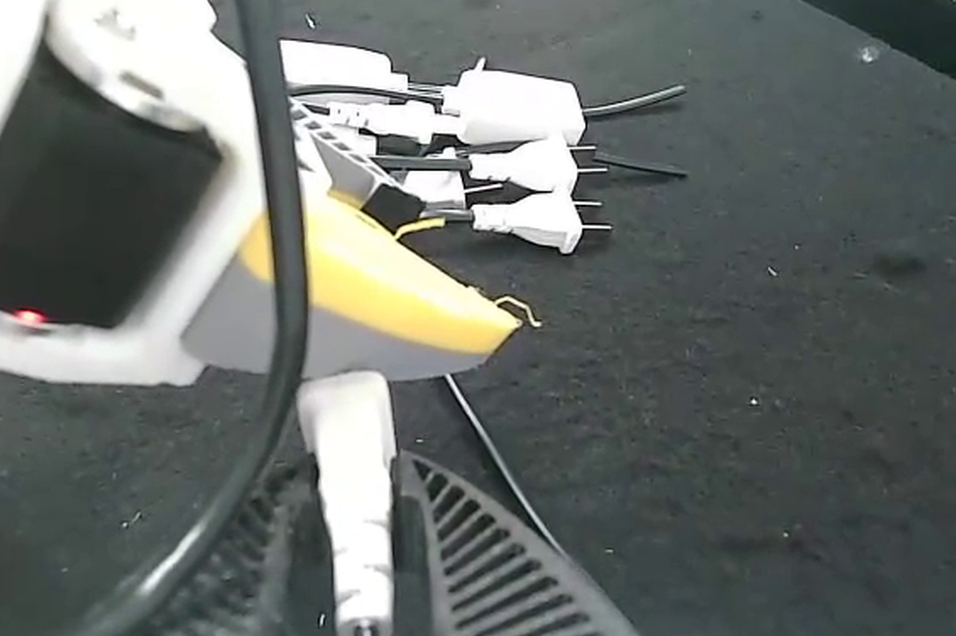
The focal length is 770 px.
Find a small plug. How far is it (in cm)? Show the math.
Location: (351, 432)
Endpoints: (340, 373), (372, 627)
Apparent size = sqrt((372 - 340)^2 + (627 - 373)^2) = 256 px
Real size: about 3.9 cm
Distance from the camera = focal length * real size / apparent size = 770 * 3.9 / 256 = 11.7 cm
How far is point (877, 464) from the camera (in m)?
0.230
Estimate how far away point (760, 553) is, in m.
0.209
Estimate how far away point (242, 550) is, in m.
0.099
